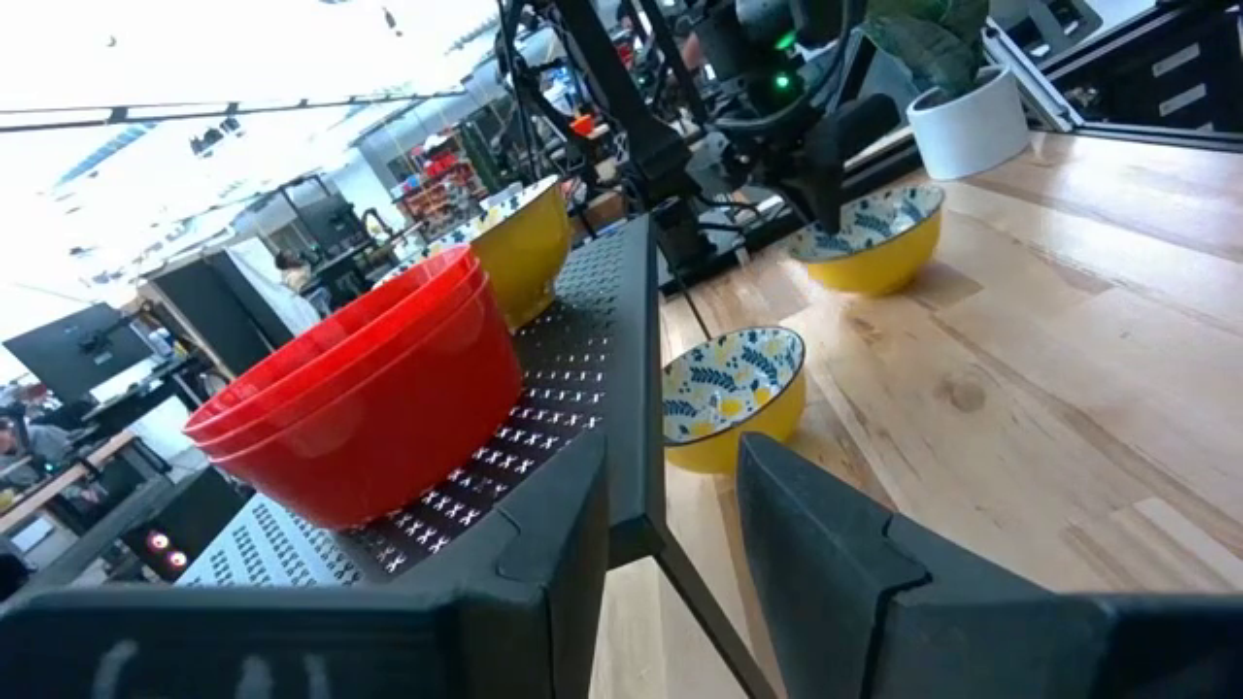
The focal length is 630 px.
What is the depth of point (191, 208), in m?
4.245
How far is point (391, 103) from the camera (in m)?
4.527
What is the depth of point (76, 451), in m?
3.083
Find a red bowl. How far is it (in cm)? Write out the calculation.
Position in the image: (356, 459)
Edge pixels: (358, 385), (425, 488)
Apparent size = √((425 − 358)² + (488 − 385)²) = 123 px
Real size ≈ 3.7 cm
Distance = focal length × real size ÷ apparent size = 630 × 3.7 ÷ 123 = 19.0 cm
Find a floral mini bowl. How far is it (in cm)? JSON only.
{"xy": [731, 385], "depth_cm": 43.2}
